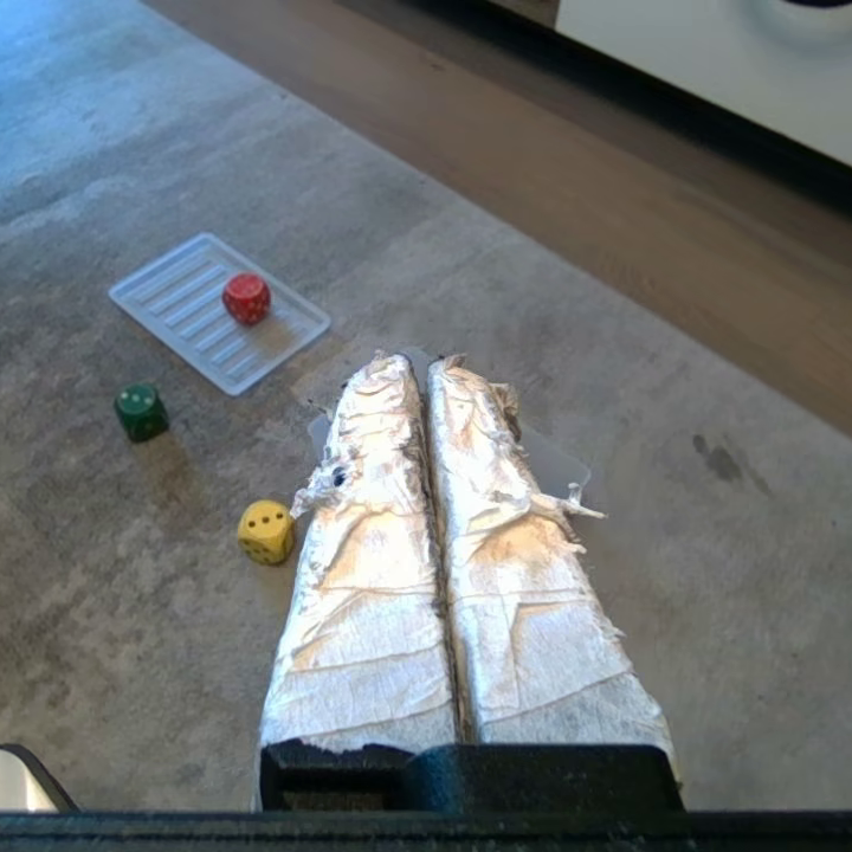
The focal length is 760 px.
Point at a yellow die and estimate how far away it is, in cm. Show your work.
Position in the image: (264, 530)
Endpoints: (265, 501), (265, 563)
Apparent span = 563 - 501 = 62 px
Real span ≈ 6.6 cm
Distance = focal length · real span / apparent span = 760 · 6.6 / 62 = 80.9 cm
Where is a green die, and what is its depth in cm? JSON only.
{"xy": [139, 404], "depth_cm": 88.3}
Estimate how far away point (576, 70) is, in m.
1.473
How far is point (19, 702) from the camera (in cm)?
73.0
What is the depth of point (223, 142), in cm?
129.5
